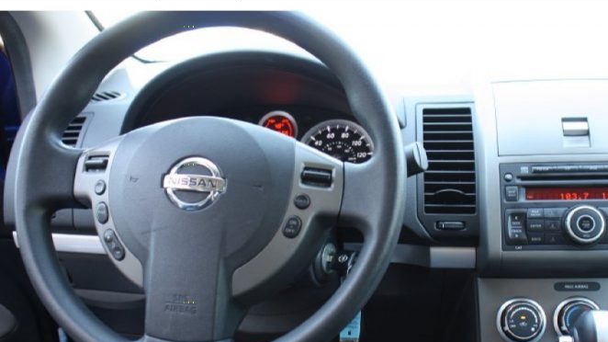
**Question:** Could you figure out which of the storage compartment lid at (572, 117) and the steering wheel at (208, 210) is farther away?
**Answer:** the storage compartment lid

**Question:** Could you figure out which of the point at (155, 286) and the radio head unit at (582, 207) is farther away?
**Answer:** the radio head unit at (582, 207)

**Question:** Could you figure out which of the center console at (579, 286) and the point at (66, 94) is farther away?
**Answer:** the center console at (579, 286)

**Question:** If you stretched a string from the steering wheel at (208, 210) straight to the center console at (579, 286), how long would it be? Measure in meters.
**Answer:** 0.458 m

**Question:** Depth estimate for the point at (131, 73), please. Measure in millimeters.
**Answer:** 984 mm

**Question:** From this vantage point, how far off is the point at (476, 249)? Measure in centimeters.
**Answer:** 92.0 cm

